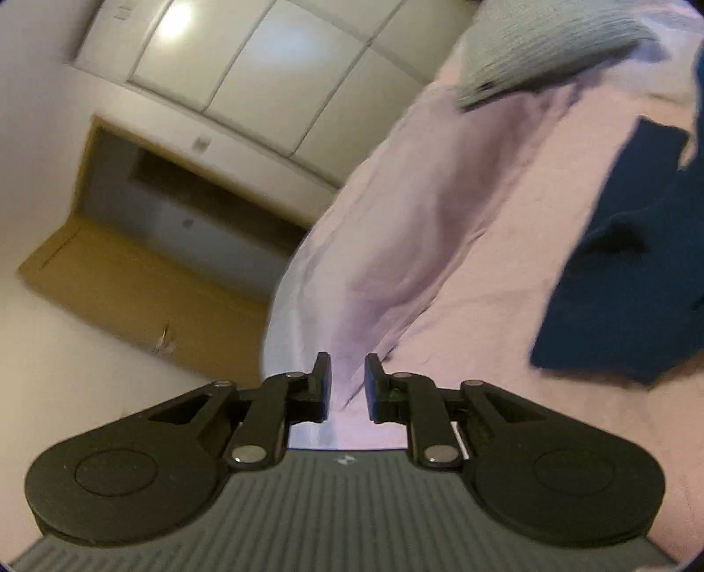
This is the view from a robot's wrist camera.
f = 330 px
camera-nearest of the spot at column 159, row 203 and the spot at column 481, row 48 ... The spot at column 481, row 48.
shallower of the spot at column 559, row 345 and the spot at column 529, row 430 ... The spot at column 529, row 430.
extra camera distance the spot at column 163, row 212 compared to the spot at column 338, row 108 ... 954 mm.
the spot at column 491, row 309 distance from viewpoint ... 422 mm.
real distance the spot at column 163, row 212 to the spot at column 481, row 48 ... 3045 mm.
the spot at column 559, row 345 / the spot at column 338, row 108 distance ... 1906 mm.
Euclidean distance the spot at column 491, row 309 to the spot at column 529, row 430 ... 394 mm.
